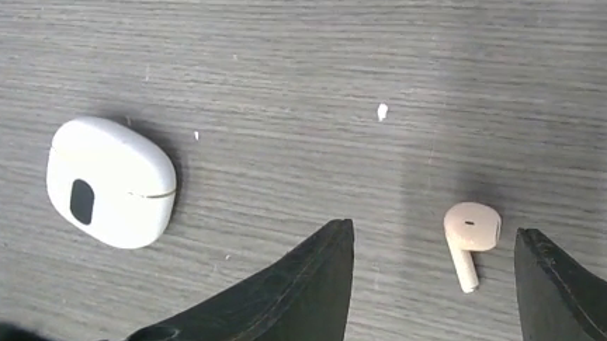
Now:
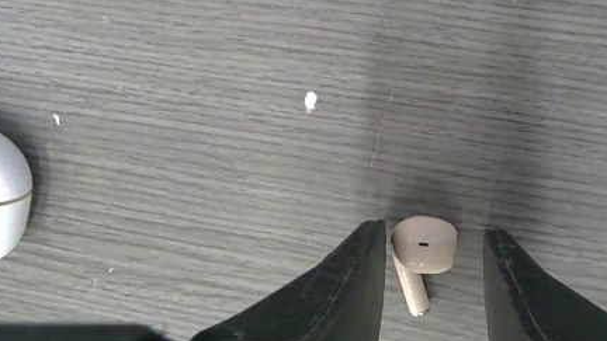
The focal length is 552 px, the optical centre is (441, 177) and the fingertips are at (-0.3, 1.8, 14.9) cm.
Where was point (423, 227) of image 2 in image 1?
[469, 210]
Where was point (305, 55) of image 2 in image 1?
[378, 75]
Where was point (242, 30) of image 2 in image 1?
[332, 58]
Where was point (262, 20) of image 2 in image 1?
[346, 50]
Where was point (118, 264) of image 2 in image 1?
[233, 252]
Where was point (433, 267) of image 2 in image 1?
[480, 244]
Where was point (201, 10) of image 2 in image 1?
[303, 45]
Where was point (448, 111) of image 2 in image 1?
[492, 115]
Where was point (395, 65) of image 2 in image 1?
[447, 79]
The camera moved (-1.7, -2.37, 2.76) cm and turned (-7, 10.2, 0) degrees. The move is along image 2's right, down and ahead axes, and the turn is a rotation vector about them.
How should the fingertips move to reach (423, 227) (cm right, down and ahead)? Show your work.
Same point in image 1: (469, 210)
Lens distortion: small
With the camera's turn undone = (469, 210) rotated by (7, -10.2, 0) degrees = (370, 142)
Parallax in y = 142 - 227 = -85 px
Pixels from centre = 142 - 177 = -35 px
Depth = (focal length · move down - pixels from centre · move ahead) / parallax = (552 · (-2.37) - (-35) · 2.76) / (-85) = (-1308.24 - (-96.6)) / (-85) = -1211.64 / (-85) = 14.3 cm
Right of the camera = (x - centre x) · depth / focal length = (423 - 441) · 14.3 / 552 = -0.5 cm
Down from the camera = (y - centre y) · depth / focal length = (227 - 177) · 14.3 / 552 = 1.3 cm
From the fingertips = (right, down, depth) - fingertips = (-0.5, 1.3, 14.3) - (-0.3, 1.8, 14.9) = (-0.2, -0.5, -0.6) cm
Would closing now pinch that exact spot? yes
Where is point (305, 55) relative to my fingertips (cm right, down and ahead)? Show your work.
Same point in image 1: (378, 75)
Lens distortion: small
With the camera's turn undone = (378, 75) rotated by (7, -10.2, 0) degrees = (271, -2)
Parallax in y = -2 - 55 = -57 px
Pixels from centre = -2 - 177 = -179 px
Depth = (focal length · move down - pixels from centre · move ahead) / parallax = (552 · (-2.37) - (-179) · 2.76) / (-57) = (-1308.24 - (-494.04)) / (-57) = -814.2 / (-57) = 14.3 cm
Right of the camera = (x - centre x) · depth / focal length = (305 - 441) · 14.3 / 552 = -3.5 cm
Down from the camera = (y - centre y) · depth / focal length = (55 - 177) · 14.3 / 552 = -3.2 cm
From the fingertips = (right, down, depth) - fingertips = (-3.5, -3.2, 14.3) - (-0.3, 1.8, 14.9) = (-3.2, -5.0, -0.6) cm
Would closing now pinch that exact spot? no
